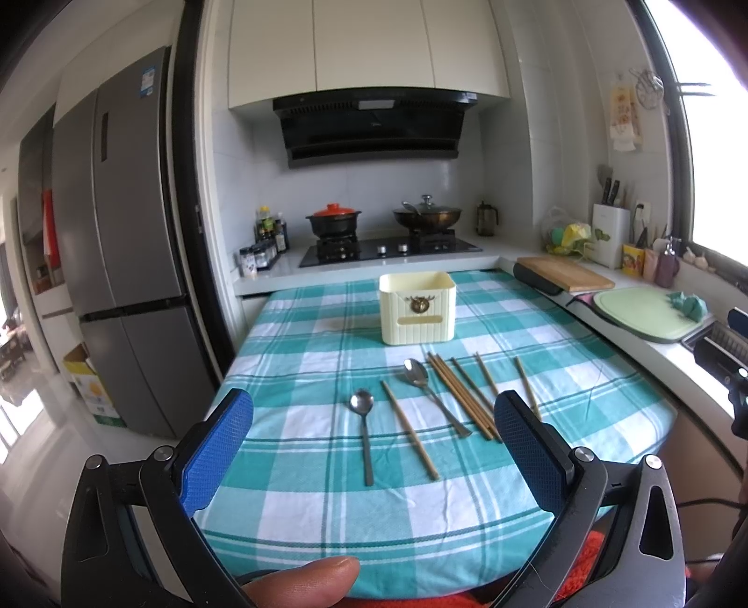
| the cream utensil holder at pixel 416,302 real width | 6.1 in |
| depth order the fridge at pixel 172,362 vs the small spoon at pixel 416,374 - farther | The fridge |
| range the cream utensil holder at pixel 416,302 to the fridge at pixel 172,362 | 41.7 in |
